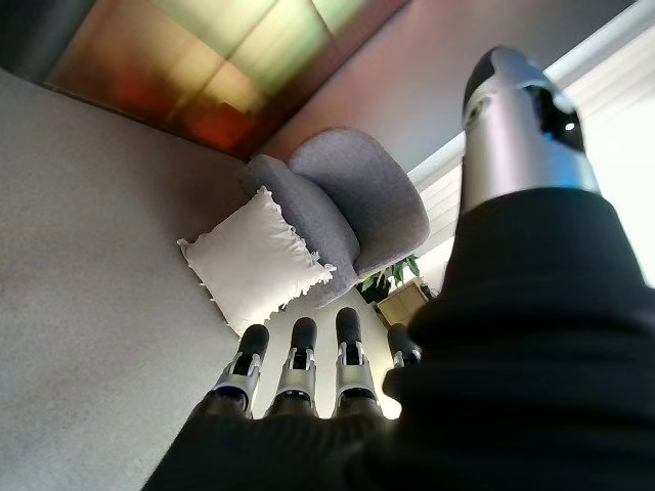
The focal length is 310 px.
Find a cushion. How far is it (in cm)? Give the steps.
Location: (253, 263)
Opposite edges: (229, 217), (285, 303)
Size in the image = √((285 - 229)² + (303 - 217)²) = 103 px
True size ≈ 37.0 cm
Distance = focal length · true size / size in the image = 310 · 37.0 / 103 = 111.4 cm
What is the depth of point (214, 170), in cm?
167.9
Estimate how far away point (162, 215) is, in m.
1.183
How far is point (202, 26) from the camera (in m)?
1.239
